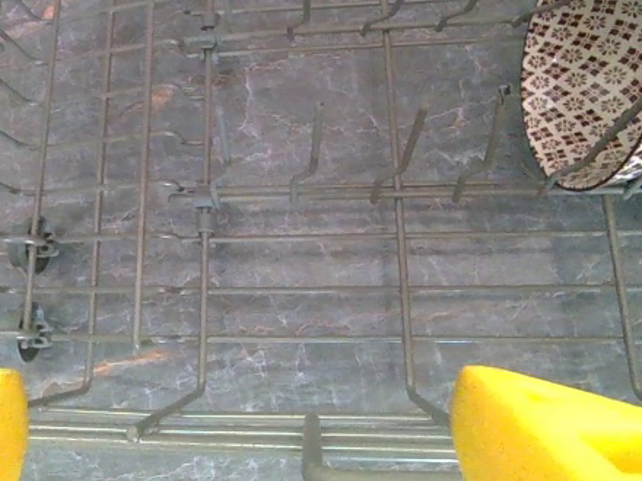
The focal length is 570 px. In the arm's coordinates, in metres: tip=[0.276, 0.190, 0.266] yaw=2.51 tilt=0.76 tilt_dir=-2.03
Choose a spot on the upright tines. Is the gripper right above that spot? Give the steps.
Upright tines: pixel (407, 149)
Where the gripper would land: (306, 364)
Gap right in the image ≈ 0.068 m
Gap up in the image ≈ 0.128 m
Image right, in the arm's axes = (cos(yaw), sin(yaw)) = (cos(2.51), sin(2.51)) = (-0.807, 0.590)
Image up, in the arm's axes = (-sin(yaw), cos(yaw)) = (-0.590, -0.807)
Move = gap right * image right + gap up * image up = 0.068 * (-0.807, 0.590) + 0.128 * (-0.590, -0.807) = (-0.130, -0.063) m
New position = tip + move = (0.276, 0.190) + (-0.130, -0.063) = (0.146, 0.127) m
Length of the move = sqrt((-0.130)^2 + (-0.063)^2) = 0.144 m
Lined up (within 0.02 m)? 0.144 >= 0.02, so no
